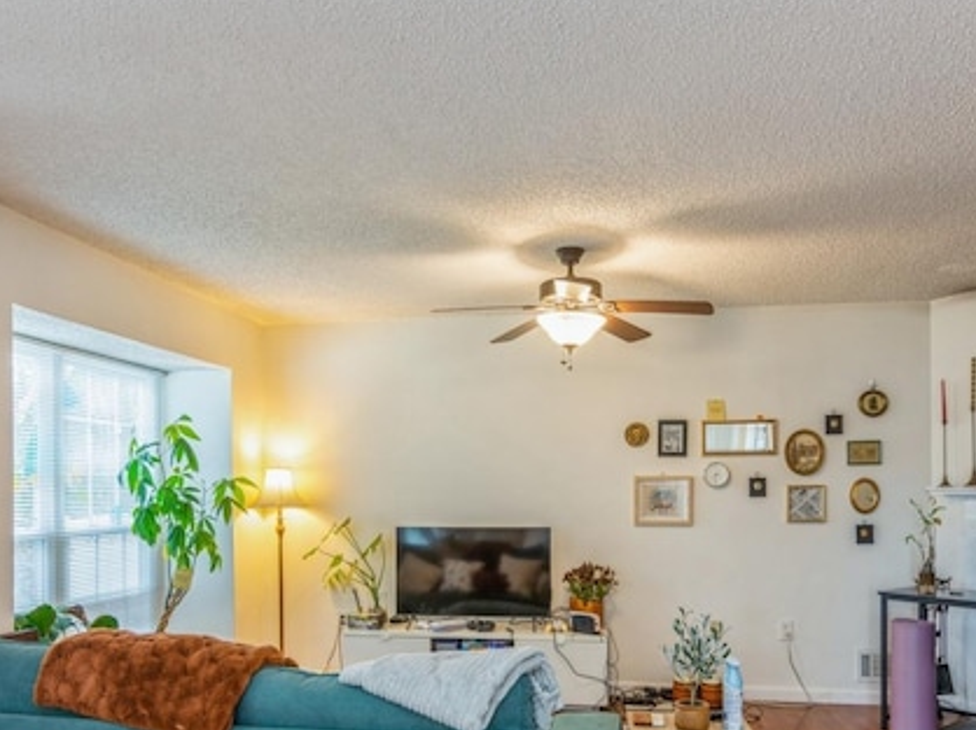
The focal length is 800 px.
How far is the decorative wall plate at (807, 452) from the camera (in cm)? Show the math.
Endpoints: (804, 428), (804, 477)
True size ≈ 30.6 cm
Size in pixels = 477 - 428 = 49 px
Distance = focal length * true size / size in pixels = 800 * 30.6 / 49 = 499.6 cm
